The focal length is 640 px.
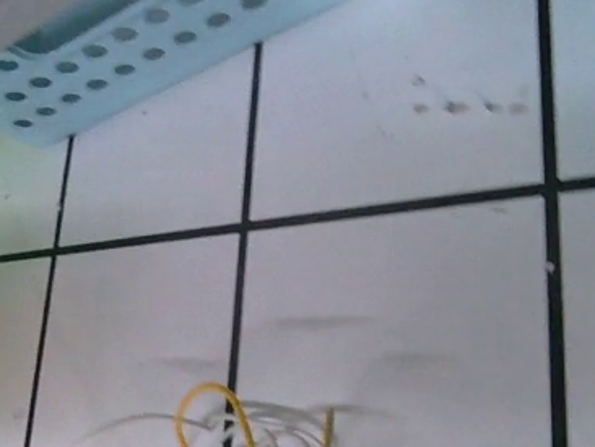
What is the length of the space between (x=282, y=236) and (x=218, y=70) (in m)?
0.079

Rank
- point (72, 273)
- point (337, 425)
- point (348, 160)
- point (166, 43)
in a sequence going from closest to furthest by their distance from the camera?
point (337, 425) → point (348, 160) → point (166, 43) → point (72, 273)

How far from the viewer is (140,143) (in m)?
0.267

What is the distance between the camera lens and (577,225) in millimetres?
174

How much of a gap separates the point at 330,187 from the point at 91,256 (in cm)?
11.0

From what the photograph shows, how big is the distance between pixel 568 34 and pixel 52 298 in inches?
8.37

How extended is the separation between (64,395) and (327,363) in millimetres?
117

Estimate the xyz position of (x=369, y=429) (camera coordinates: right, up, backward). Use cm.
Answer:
(2.1, -5.9, -18.2)

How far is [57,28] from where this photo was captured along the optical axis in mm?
223

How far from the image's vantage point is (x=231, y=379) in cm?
21.0

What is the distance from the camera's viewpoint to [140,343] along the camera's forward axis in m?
0.234

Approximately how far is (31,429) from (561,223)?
0.210m

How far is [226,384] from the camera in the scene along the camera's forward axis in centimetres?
21.1

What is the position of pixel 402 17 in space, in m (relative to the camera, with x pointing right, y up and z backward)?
(0.034, 0.068, -0.221)

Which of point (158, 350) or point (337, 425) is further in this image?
point (158, 350)

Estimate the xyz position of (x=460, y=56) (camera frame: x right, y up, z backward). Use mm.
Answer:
(50, 51, -206)

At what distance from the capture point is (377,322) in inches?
7.54

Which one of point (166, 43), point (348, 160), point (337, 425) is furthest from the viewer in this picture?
point (166, 43)

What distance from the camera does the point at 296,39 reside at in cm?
24.1

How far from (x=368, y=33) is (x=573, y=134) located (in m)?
0.078

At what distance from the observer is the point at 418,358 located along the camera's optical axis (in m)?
0.182

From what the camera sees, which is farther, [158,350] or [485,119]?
[158,350]

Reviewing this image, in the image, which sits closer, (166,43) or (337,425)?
(337,425)
